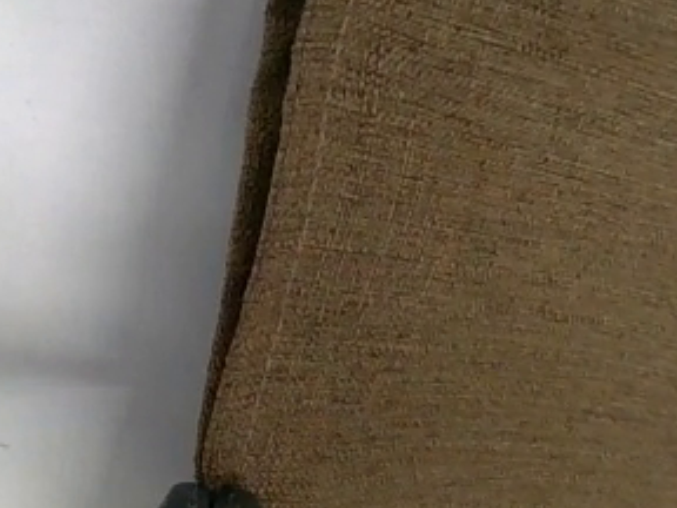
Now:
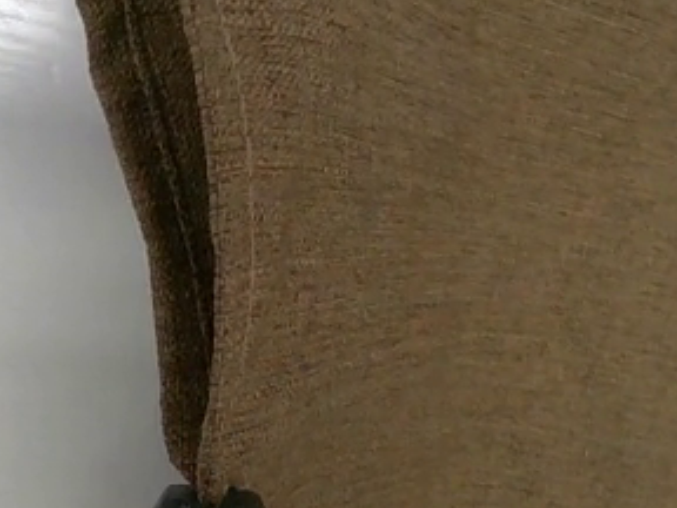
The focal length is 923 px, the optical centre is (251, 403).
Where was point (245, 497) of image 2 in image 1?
on the gripper
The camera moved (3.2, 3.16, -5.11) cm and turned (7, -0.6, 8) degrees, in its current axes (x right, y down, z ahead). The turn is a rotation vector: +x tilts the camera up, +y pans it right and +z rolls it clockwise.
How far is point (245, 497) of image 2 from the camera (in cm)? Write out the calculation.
Same point in image 1: it moves with the camera, so can't triangulate
Depth ≈ 13.5 cm
